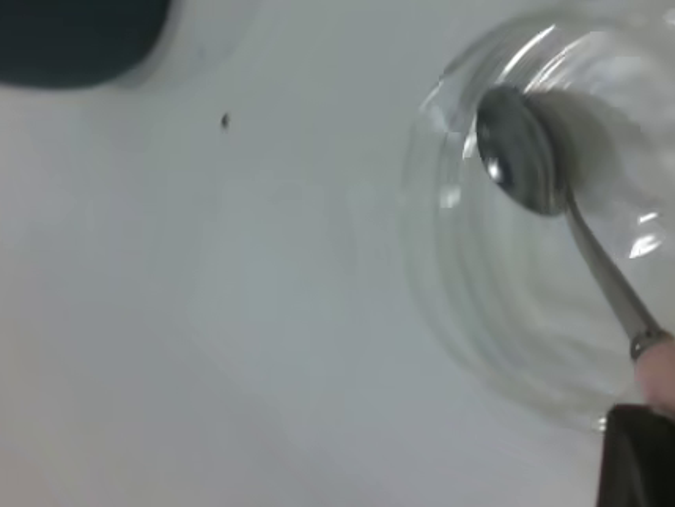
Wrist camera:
camera depth of the spoon @ (575,224): 7.7 inches.
the spot at pixel (383,260) camera depth: 9.6 inches.
dist the spot at pixel (35,262) to the spoon @ (575,224): 11.0 inches.
distance camera to the spot at pixel (438,30): 8.8 inches.
the spot at pixel (630,421) camera range: 4.7 inches.
the spot at pixel (35,262) depth estimate: 16.2 inches.
measured depth of the spot at pixel (115,454): 14.3 inches.
